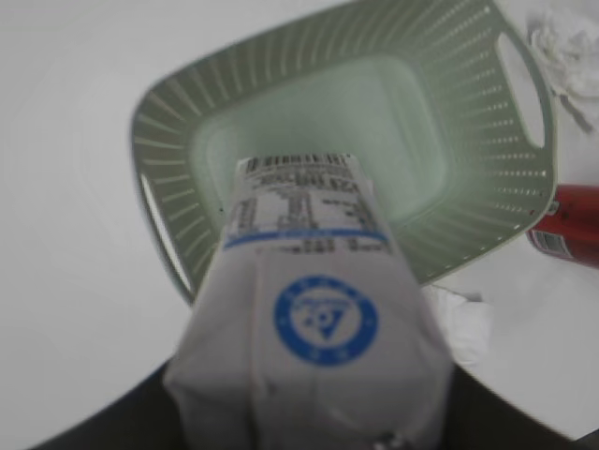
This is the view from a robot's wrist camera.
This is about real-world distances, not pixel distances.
How far would I have to move to get from point [412, 146] to point [448, 418] in a straight line?
about 26.3 cm

How far does point [225, 176] sit from point [196, 185]?
about 1.9 cm

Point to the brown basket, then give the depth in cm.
not visible

Locate the empty basket with one point.
[473, 179]

